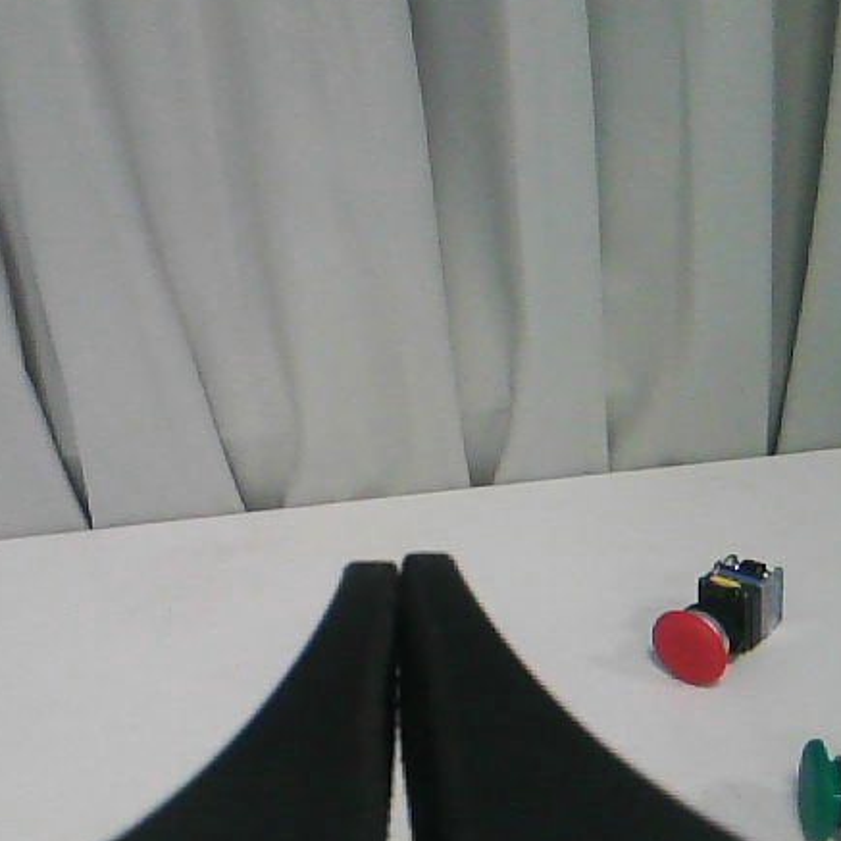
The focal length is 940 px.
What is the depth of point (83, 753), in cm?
49.0
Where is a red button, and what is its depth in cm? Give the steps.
Position in the image: (693, 649)
Opposite edges: (655, 647), (728, 647)
Apparent size = 728 - 655 = 73 px
Real size ≈ 3.9 cm
Distance = focal length * real size / apparent size = 940 * 3.9 / 73 = 50.2 cm
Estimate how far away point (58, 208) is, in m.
0.60
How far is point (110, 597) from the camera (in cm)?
63.3
